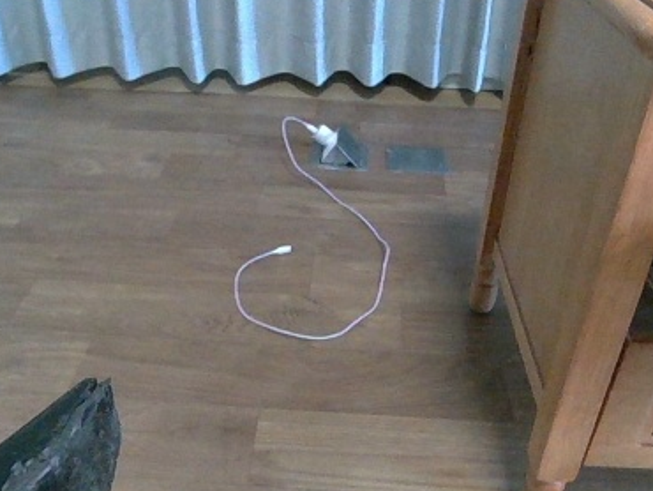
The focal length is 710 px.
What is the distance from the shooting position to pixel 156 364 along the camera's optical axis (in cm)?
90.6

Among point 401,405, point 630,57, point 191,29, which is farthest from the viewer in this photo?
point 191,29

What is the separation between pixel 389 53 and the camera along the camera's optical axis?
1.754m

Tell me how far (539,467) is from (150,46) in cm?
141.4

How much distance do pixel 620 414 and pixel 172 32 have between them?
1.423m

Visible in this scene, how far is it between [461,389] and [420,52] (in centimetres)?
107.9

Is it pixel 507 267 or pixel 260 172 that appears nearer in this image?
pixel 507 267

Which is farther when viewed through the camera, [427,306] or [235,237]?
[235,237]

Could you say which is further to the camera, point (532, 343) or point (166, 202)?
point (166, 202)

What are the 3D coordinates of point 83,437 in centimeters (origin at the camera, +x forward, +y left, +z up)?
(8.6, 3.0, -2.4)

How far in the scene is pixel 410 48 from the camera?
1746 millimetres

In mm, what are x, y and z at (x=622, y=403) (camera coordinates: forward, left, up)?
(577, -245, -131)

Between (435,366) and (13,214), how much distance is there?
2.551ft

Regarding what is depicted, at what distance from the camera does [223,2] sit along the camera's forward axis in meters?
1.646

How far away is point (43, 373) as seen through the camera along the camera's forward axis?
34.95 inches

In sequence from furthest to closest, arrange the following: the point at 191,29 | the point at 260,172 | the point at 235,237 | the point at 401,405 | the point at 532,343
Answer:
1. the point at 191,29
2. the point at 260,172
3. the point at 235,237
4. the point at 401,405
5. the point at 532,343

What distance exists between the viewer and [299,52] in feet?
5.701

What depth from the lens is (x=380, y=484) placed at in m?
0.750

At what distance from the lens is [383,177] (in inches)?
54.45

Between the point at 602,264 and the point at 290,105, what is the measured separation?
1.277m

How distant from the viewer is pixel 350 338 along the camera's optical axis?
96.1cm

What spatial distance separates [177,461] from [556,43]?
58.1cm

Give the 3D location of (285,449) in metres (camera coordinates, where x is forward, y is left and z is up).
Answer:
(0.792, 0.047, -0.231)
